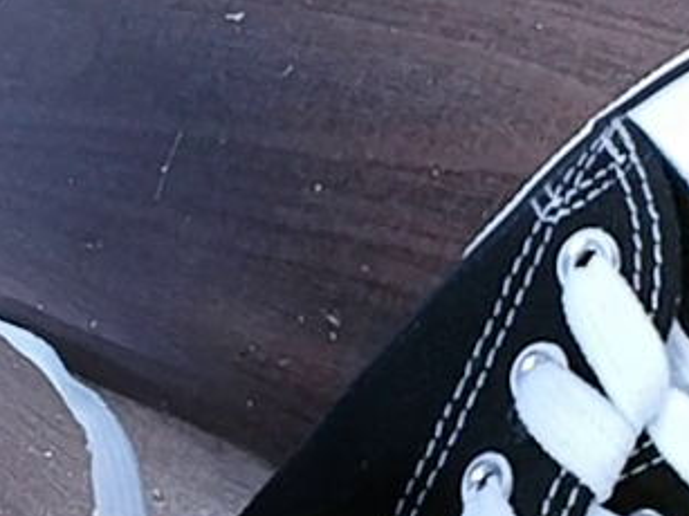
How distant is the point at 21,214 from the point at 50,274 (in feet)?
0.087

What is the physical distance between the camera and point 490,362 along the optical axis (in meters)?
0.108

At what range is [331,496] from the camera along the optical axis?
0.115m

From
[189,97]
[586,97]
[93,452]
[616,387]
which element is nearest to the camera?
[616,387]

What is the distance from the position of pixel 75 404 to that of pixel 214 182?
6.6cm

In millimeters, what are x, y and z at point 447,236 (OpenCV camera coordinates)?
(21, -4, 153)

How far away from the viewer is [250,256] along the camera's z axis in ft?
0.565

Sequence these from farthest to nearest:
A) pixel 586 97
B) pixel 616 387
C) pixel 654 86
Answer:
pixel 586 97 > pixel 654 86 > pixel 616 387

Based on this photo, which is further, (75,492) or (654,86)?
(75,492)

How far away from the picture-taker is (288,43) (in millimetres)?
185

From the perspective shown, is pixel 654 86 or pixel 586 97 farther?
pixel 586 97

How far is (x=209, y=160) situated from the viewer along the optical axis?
0.185 metres

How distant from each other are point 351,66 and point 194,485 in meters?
0.102

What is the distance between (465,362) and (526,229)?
0.022 m

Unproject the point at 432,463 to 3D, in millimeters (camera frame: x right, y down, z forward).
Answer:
(13, 30, 108)

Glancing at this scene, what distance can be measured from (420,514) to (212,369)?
0.075m

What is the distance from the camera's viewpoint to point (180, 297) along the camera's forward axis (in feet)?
0.583

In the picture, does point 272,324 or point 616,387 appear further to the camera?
point 272,324

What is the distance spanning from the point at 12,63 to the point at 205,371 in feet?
0.459

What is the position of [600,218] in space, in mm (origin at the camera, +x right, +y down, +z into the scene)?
(35, -6, 102)

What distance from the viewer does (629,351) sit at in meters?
0.091

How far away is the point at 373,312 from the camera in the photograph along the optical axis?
0.510 feet

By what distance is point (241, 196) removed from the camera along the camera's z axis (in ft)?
0.584
